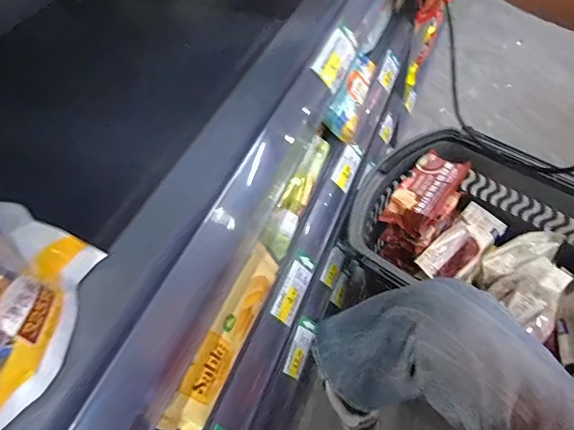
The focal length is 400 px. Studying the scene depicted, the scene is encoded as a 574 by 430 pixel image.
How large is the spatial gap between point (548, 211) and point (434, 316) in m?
0.459

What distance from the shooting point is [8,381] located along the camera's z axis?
0.675 feet

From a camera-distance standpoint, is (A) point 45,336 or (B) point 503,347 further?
(B) point 503,347

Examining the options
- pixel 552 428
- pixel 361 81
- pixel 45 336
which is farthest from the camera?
pixel 361 81

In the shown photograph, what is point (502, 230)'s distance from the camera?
778 mm

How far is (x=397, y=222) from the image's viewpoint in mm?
728

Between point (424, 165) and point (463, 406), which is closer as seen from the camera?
point (463, 406)

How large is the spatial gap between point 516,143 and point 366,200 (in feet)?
2.686

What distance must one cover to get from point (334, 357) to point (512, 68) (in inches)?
44.07

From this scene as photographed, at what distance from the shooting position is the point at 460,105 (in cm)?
135.0

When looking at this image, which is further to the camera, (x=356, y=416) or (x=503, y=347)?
(x=356, y=416)

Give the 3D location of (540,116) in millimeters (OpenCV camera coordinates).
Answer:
(790, -308, 1182)

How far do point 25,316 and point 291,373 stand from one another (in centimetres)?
47.8

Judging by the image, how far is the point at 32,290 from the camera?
216mm

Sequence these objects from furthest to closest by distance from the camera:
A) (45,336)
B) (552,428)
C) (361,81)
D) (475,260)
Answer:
(475,260)
(361,81)
(552,428)
(45,336)

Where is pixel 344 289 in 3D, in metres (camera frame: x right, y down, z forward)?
(0.128, 0.164, 0.881)

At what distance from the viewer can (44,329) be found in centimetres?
22.0

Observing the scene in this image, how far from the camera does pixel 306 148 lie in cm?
56.1

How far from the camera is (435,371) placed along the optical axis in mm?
441

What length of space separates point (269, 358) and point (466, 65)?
1189 millimetres

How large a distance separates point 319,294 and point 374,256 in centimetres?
24.7

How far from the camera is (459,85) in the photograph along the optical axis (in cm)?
134.3

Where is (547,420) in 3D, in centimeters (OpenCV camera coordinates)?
(27.0, 21.3, 40.6)
